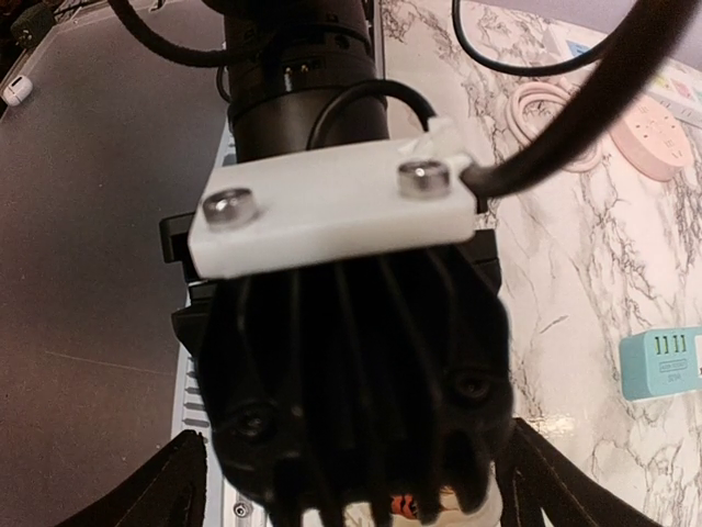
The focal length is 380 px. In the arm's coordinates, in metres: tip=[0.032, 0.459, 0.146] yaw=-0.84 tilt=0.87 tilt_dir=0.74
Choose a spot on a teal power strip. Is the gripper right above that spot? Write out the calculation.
Teal power strip: pixel (661, 359)
Where the gripper would land: (347, 433)
Offset right in the picture ~ 0.225 m
Offset up in the picture ~ 0.022 m
Picture right, in the arm's axes = (cos(yaw), sin(yaw)) = (cos(-0.84), sin(-0.84)) = (0.667, -0.745)
Picture up, in the arm's axes = (-sin(yaw), cos(yaw)) = (0.745, 0.667)
Move = offset right * picture right + offset up * picture up = 0.225 * (0.667, -0.745) + 0.022 * (0.745, 0.667) = (0.166, -0.153) m
Goal = tip + move = (0.032, 0.459) + (0.166, -0.153) = (0.198, 0.306) m
Distance to move = sqrt(0.166**2 + (-0.153)**2) = 0.226 m
Lined up (within 0.02 m)? 0.226 >= 0.02, so no
